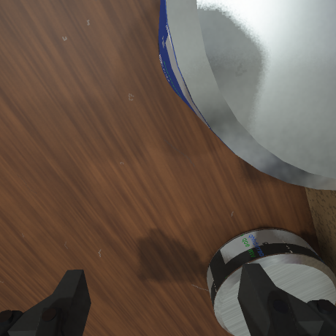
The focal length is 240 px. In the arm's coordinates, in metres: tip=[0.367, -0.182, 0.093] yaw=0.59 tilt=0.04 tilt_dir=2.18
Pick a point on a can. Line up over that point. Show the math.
Can: at (280, 265)
Spot straight below the gripper: (160, 204)
Offset right in the image ≈ 0.073 m
Offset up in the image ≈ -0.025 m
Image right, in the arm's axes = (cos(yaw), sin(yaw)) = (cos(0.59), sin(0.59)) = (0.831, 0.556)
Image up, in the arm's axes = (-sin(yaw), cos(yaw)) = (-0.556, 0.831)
Move = offset right * image right + offset up * image up = 0.073 * (0.831, 0.556) + (-0.025) * (-0.556, 0.831) = (0.075, 0.020) m
Goal = tip + move = (0.367, -0.182) + (0.075, 0.020) = (0.442, -0.162) m
Length of the move = sqrt(0.075^2 + 0.020^2) = 0.078 m
Lined up already (within 0.02 m)? 0.078 >= 0.02, so no
